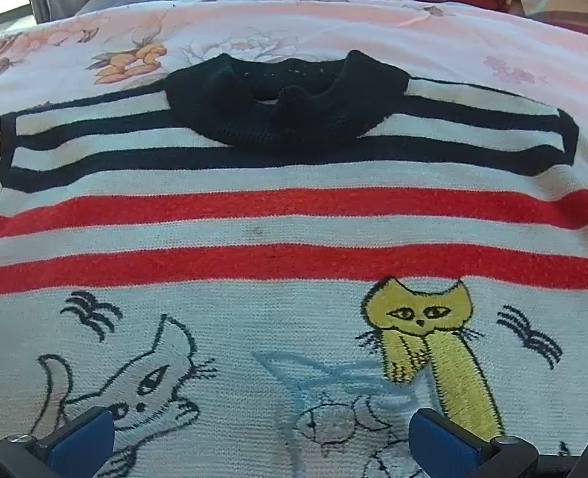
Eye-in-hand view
(1) Please tell me the depth of the sweater at pixel column 262, row 259 as seen from the camera.
A. 0.19 m
B. 0.05 m
C. 0.10 m
D. 0.37 m
Solution: A
(2) Who's farther from the camera here, pixel column 581, row 162 or the pillows at pixel column 582, row 0?
A. the pillows at pixel column 582, row 0
B. pixel column 581, row 162
Solution: A
(3) Relative to the camera, is pixel column 303, row 5 nearer than pixel column 240, row 255?
A. Yes
B. No
Solution: B
(4) please estimate depth for pixel column 393, row 393
A. 0.15 m
B. 0.10 m
Solution: A
